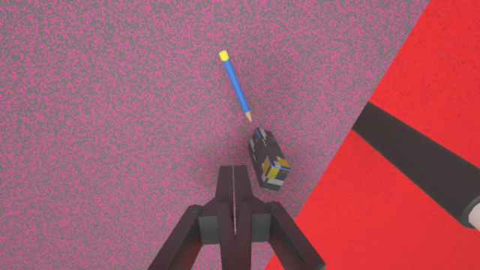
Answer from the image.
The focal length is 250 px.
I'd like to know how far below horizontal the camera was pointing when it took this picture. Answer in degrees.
about 60°

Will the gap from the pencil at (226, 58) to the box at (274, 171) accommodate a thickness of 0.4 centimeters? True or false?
true

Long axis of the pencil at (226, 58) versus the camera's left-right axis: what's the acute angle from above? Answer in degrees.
about 69°

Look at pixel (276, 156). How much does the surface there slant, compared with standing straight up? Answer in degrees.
about 0°

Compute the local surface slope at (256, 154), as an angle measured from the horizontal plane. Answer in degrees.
about 90°

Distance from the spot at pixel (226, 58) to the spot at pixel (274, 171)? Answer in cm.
about 11.7 centimeters

